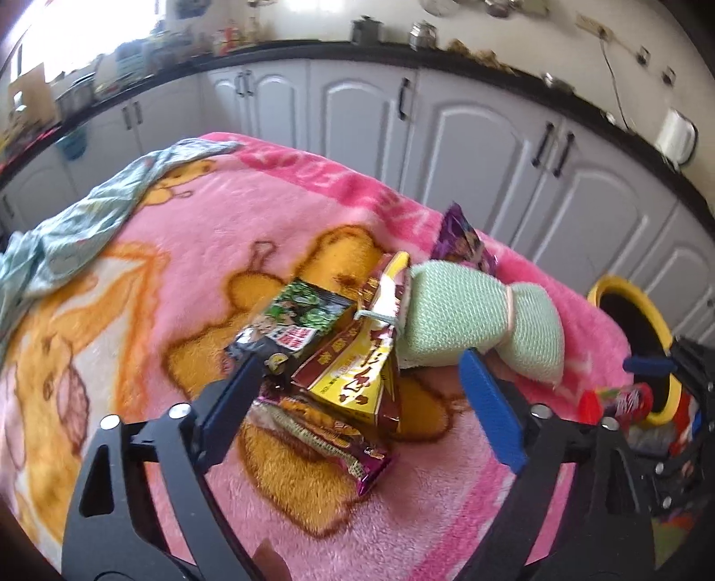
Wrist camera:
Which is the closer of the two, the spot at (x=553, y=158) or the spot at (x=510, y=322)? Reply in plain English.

That's the spot at (x=510, y=322).

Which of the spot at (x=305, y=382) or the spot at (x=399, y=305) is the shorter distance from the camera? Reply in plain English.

The spot at (x=305, y=382) is nearer the lens.

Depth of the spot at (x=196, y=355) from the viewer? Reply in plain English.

It's about 16.2 centimetres away.

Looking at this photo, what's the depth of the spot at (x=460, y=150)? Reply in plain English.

It's 65.8 centimetres away.

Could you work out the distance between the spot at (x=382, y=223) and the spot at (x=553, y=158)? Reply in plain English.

Estimated: 58.1 centimetres.

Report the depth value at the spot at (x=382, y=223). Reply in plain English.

26.2 centimetres, roughly.

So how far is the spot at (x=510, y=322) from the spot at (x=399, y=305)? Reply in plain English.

roughly 7.4 centimetres

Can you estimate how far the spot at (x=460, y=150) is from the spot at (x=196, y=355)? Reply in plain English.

I get 75.8 centimetres.

